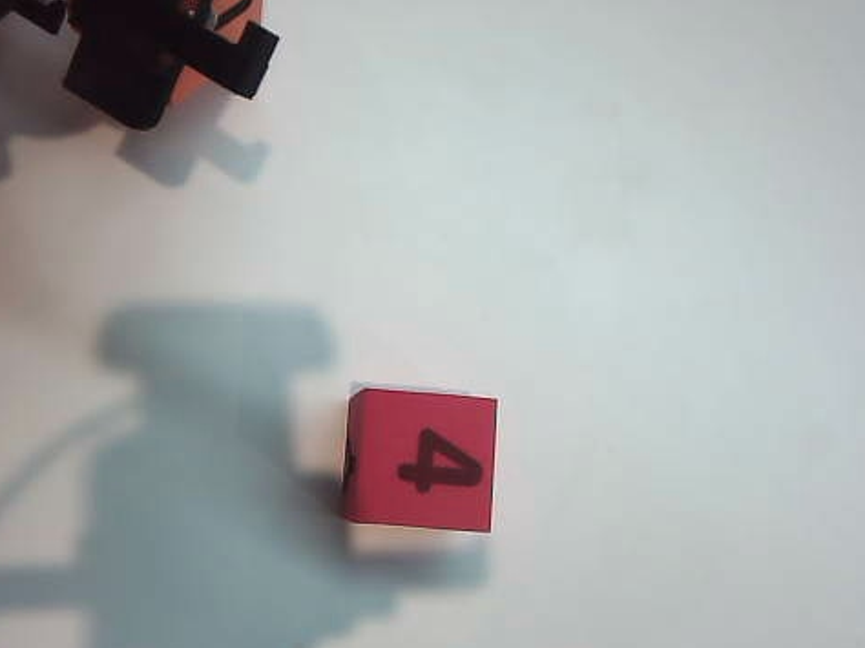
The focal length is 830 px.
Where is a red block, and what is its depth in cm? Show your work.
Pixel: (418, 449)
Endpoints: (415, 526), (425, 393)
Size in the image = sqrt((425 - 415)**2 + (526 - 393)**2) = 133 px
Physical size ~ 4.9 cm
Distance = focal length * physical size / size in the image = 830 * 4.9 / 133 = 30.6 cm
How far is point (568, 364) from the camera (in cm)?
37.0
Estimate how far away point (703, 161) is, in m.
0.393
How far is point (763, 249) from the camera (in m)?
0.394
